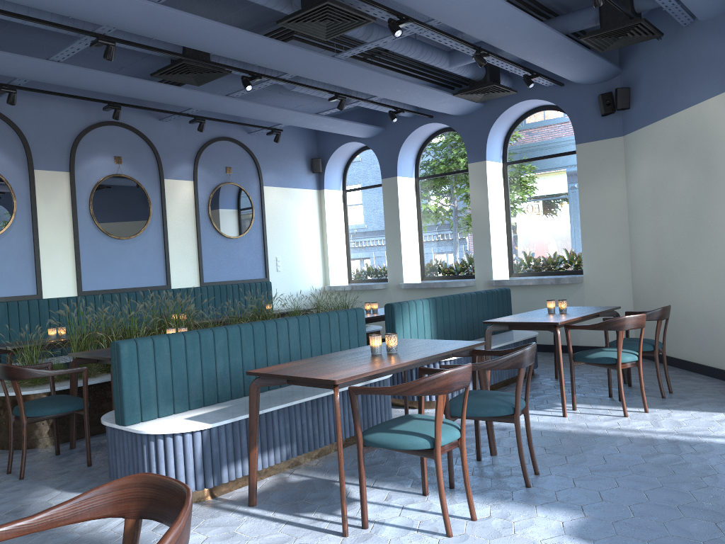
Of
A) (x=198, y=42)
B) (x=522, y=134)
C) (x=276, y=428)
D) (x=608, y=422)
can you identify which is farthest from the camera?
(x=522, y=134)

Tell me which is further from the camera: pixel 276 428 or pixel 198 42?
pixel 198 42

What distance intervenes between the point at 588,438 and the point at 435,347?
1.36 meters

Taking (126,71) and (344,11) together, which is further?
(126,71)

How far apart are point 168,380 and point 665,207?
554cm

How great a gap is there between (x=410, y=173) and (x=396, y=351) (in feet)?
21.8

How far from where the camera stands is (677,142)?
6509mm

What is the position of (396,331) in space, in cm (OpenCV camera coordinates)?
(30, 54, 563)

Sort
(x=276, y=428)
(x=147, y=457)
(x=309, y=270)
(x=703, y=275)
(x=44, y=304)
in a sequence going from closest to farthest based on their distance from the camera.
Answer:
(x=147, y=457) < (x=276, y=428) < (x=703, y=275) < (x=44, y=304) < (x=309, y=270)

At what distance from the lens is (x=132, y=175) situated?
8372mm

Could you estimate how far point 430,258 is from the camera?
33.4 ft

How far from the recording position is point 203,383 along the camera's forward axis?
408 cm

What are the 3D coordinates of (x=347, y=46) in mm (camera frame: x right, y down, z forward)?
(-171, -2663, 7413)

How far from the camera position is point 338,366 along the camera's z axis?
347 cm

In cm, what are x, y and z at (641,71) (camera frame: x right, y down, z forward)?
(317, -228, 712)

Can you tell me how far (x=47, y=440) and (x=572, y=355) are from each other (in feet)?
14.2

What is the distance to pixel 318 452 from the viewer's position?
14.2ft

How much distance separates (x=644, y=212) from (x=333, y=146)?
5.35 meters

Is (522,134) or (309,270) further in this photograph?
(309,270)

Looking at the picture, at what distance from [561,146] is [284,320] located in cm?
561

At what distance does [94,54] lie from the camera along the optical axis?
23.5 ft

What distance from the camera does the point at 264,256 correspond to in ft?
32.9

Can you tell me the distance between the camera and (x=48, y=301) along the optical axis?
7.42 m
